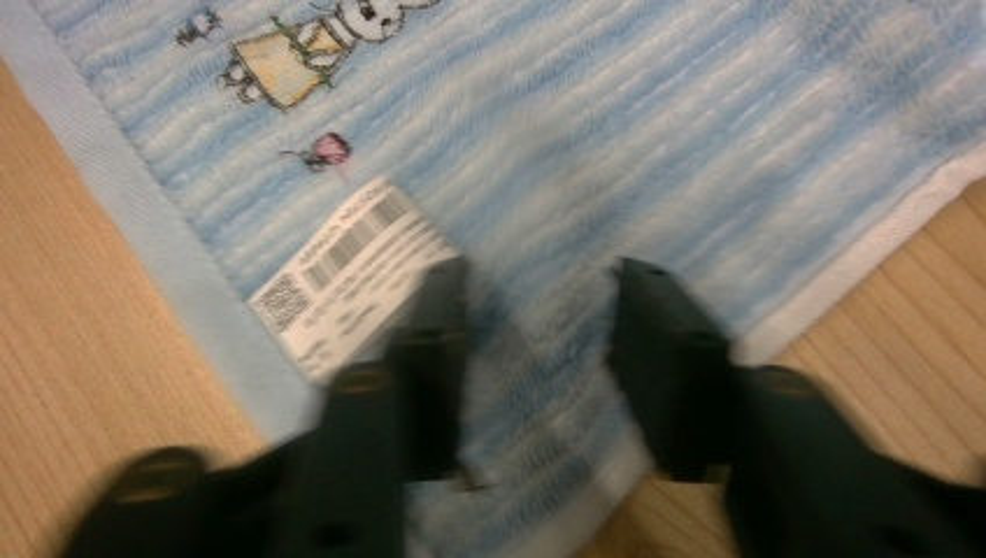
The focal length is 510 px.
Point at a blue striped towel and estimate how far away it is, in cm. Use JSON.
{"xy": [649, 129], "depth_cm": 12.7}
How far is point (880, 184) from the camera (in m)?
0.124
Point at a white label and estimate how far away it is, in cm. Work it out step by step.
Location: (354, 270)
Edge pixels: (284, 347), (418, 212)
Apparent span = √((418 − 284)² + (347 − 212)²) = 190 px
True span ≈ 4.3 cm
Distance = focal length × true span / apparent span = 510 × 4.3 / 190 = 11.5 cm
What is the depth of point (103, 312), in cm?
11.4
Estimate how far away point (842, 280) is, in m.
0.118
